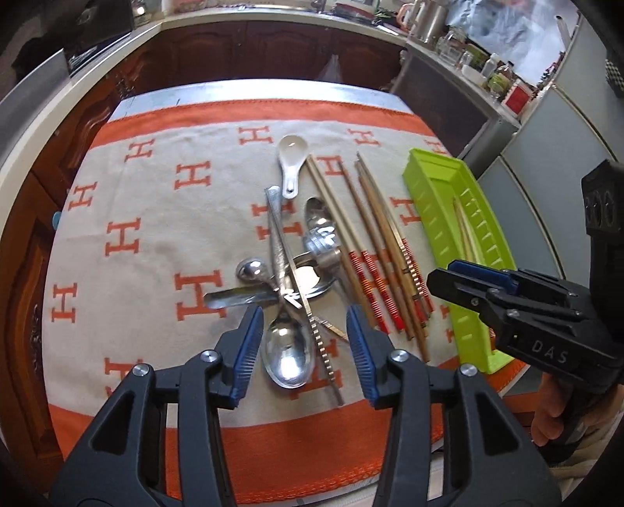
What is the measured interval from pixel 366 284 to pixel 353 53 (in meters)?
1.09

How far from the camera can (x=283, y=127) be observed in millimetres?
329

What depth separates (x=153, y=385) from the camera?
6.0 cm

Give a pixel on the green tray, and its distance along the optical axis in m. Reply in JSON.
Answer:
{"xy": [429, 183], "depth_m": 0.259}

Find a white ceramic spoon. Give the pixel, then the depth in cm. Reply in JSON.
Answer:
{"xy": [291, 156], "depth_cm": 29.2}

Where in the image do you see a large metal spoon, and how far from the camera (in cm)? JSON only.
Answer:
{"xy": [288, 353], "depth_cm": 17.4}

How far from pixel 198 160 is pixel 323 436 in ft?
1.08

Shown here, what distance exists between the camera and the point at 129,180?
23.8cm

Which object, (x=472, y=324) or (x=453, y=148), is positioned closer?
(x=472, y=324)

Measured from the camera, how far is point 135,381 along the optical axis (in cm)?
5.7

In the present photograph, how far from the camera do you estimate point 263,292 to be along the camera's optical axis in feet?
0.66

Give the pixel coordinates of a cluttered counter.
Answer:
(480, 66)

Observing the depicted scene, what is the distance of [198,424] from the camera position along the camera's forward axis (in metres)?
0.05

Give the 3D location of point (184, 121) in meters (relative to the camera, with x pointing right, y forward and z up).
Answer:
(-0.191, 0.305, 0.194)

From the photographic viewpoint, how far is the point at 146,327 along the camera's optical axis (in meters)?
0.17

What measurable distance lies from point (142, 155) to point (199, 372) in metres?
0.32

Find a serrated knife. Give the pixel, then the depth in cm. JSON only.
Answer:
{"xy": [296, 273], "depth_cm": 21.3}

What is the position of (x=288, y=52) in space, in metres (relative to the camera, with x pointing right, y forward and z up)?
(-0.075, 0.775, 0.814)

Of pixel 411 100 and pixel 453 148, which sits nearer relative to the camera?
pixel 453 148

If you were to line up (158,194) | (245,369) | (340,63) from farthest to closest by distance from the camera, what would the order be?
(340,63) > (158,194) > (245,369)

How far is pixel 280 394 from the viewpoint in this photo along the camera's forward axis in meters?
0.17

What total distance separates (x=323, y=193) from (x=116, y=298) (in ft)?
0.83
